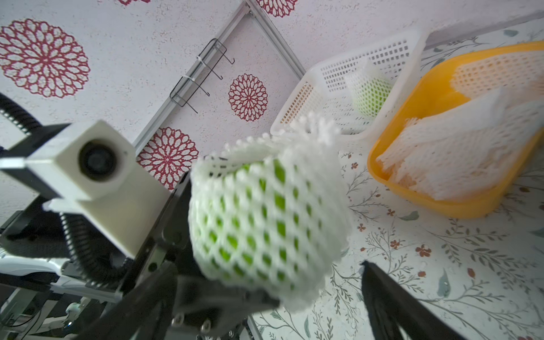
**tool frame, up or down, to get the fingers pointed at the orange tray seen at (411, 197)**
down

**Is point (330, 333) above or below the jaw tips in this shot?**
below

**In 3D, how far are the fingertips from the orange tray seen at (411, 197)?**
26.1 cm

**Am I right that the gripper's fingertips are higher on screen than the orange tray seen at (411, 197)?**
no

